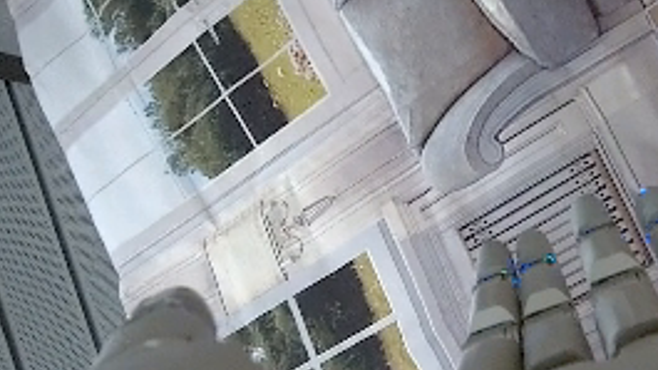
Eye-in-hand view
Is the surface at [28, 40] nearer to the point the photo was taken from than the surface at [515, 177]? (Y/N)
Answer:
N
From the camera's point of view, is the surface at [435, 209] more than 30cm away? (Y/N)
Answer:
Y
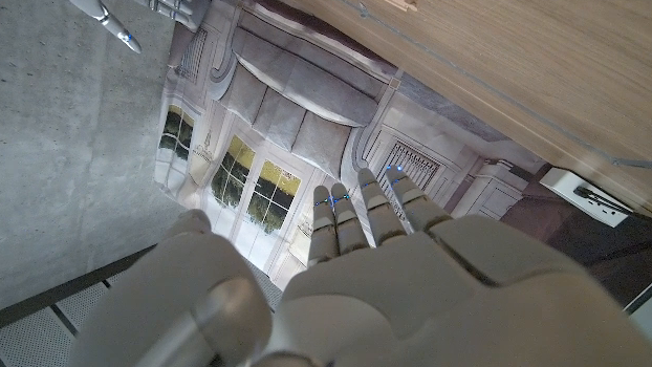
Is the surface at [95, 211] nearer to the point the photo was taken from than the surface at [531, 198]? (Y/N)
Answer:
N
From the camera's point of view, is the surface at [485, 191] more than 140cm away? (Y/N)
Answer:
N
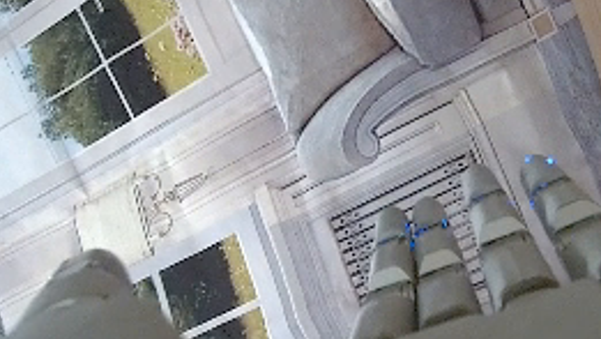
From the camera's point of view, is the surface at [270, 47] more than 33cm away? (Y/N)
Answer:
Y
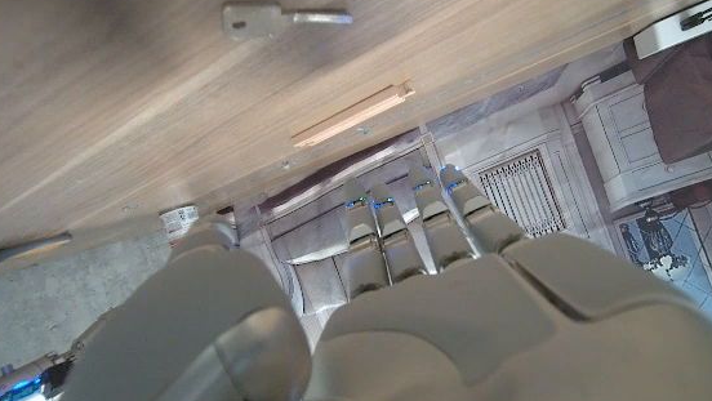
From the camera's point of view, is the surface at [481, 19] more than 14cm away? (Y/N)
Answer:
Y
